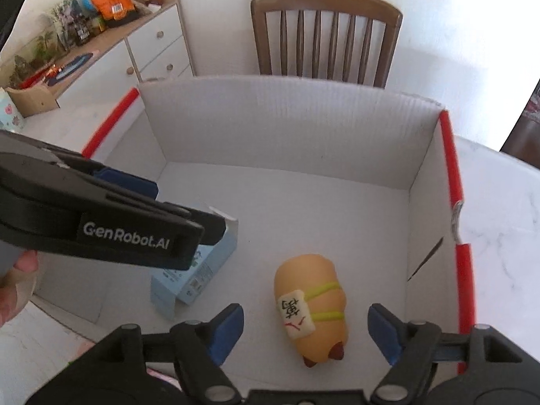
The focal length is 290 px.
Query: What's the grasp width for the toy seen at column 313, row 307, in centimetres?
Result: 4.6cm
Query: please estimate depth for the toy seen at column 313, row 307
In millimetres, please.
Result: 185mm
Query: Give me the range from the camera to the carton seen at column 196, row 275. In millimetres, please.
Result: 216mm
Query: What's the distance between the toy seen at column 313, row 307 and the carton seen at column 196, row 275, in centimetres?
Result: 9.8cm
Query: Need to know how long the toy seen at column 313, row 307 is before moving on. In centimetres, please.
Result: 7.6cm
